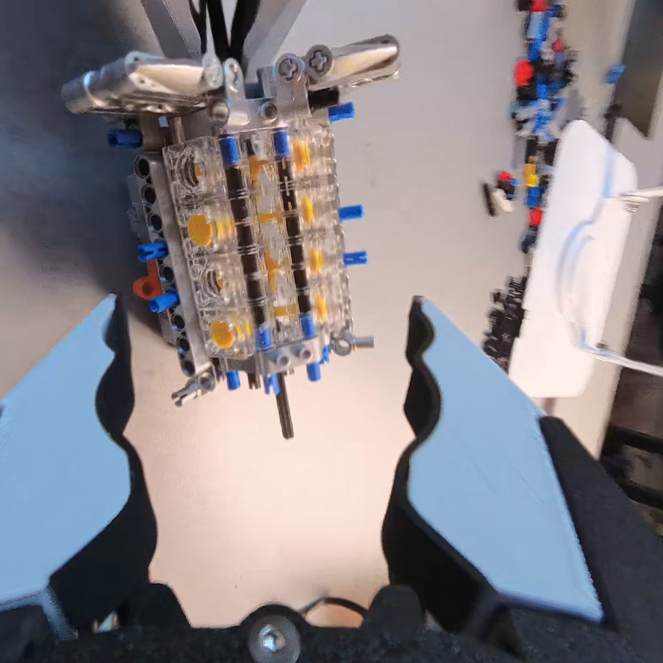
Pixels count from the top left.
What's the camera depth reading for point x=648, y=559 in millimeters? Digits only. 70
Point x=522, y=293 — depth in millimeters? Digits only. 395
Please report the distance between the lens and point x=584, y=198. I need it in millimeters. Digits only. 431
